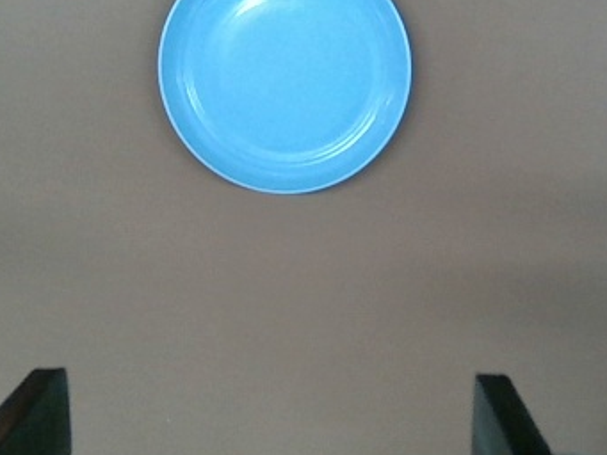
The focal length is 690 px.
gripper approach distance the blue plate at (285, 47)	404 millimeters
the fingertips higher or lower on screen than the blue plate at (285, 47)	lower
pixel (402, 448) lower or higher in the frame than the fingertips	lower
